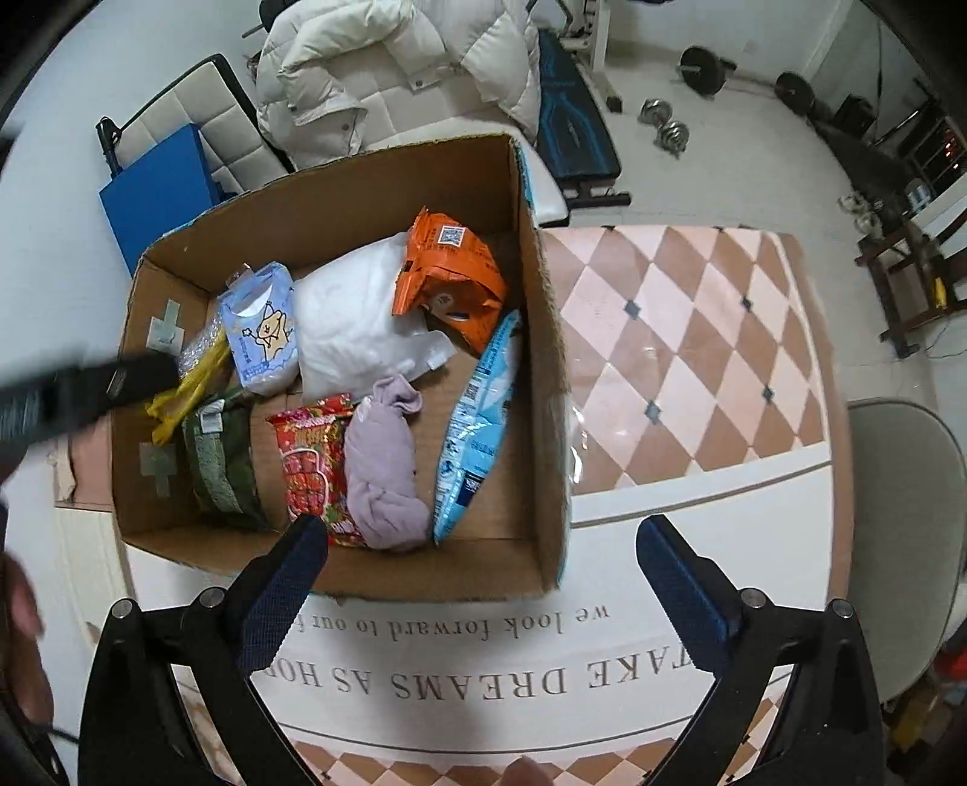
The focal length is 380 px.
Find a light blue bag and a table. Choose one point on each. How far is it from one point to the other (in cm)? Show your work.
Light blue bag: pixel (477, 423), depth ≈ 23.0 cm
Table: pixel (694, 338), depth ≈ 25.5 cm
Gap across the image ≈ 18.2 cm
Depth gap = 25.5 - 23.0 = 2.5 cm
Total distance = sqrt(gap across the image^2 + depth gap^2) = sqrt(18.2^2 + 2.5^2) = 18.4 cm
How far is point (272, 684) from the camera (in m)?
0.26
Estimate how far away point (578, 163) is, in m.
0.92
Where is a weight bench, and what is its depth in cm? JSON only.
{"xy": [575, 139], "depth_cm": 91.0}
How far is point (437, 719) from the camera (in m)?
0.24
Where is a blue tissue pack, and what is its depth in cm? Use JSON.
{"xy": [262, 329], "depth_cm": 25.5}
